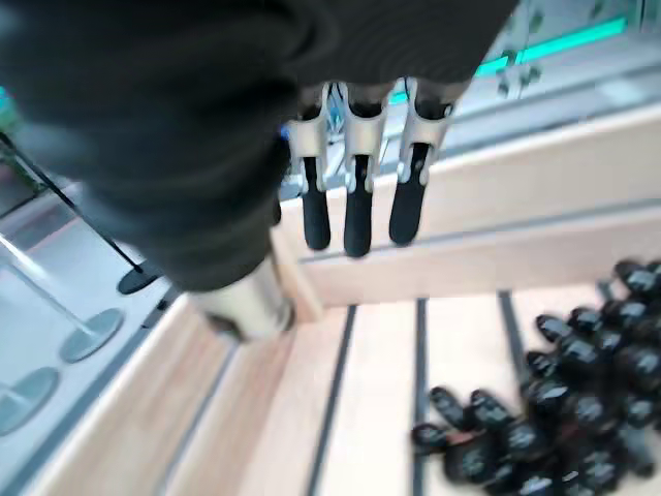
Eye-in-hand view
The z-distance from the camera to the spot at pixel x=240, y=206 is 8.0 centimeters.
The distance from the camera to the spot at pixel x=596, y=477 minus the distance to the spot at pixel x=314, y=178 comes out to 2.9 centimeters.
Comparing how far the spot at pixel x=71, y=17 and the spot at pixel x=135, y=176 are from the camera, the nearer is the spot at pixel x=71, y=17.
The 3D distance between the spot at pixel x=596, y=477 and the spot at pixel x=135, y=176 comes to 24.6 centimeters.
The estimated depth of the spot at pixel x=246, y=211 from the camera is 8.4 centimeters.
The distance from the camera to the spot at pixel x=298, y=85 is 6.6 centimeters.
